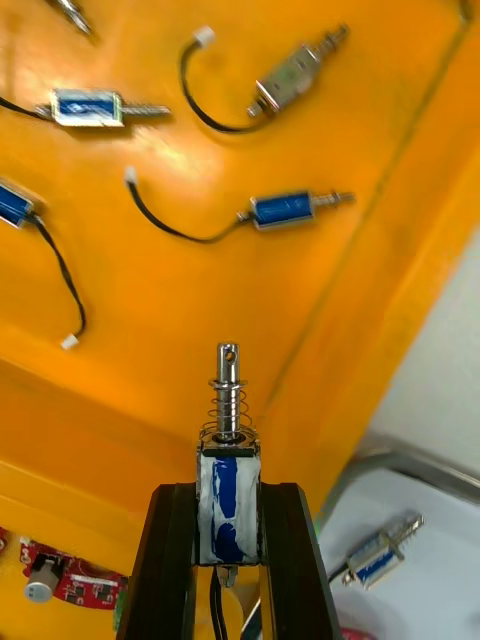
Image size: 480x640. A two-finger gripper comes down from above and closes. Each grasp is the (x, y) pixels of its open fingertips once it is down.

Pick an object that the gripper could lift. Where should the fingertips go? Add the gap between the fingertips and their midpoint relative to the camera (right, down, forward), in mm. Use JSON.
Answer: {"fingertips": [[348, 512], [403, 581]], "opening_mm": 62, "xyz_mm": [90, 146, 239]}

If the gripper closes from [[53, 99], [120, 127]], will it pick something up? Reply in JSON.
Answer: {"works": false, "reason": "too_narrow"}

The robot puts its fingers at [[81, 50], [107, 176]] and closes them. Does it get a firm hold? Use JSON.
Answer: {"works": true}

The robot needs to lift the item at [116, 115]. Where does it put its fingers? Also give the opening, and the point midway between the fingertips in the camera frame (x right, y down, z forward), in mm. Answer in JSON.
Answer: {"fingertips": [[104, 73], [109, 154]], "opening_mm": 37, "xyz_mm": [-60, -96, 191]}

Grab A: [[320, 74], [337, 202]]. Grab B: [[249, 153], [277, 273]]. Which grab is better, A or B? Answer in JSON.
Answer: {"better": "B", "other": "blocked"}

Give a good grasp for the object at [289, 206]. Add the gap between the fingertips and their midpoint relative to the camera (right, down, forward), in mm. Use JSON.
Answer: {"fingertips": [[285, 172], [296, 244]], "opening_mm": 37, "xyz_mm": [31, -52, 202]}

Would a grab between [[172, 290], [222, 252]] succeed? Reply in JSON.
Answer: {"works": false, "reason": "misses"}

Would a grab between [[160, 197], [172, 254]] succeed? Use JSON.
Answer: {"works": false, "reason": "finger_hits_object"}

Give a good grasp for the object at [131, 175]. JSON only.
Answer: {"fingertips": [[131, 227], [173, 195]]}

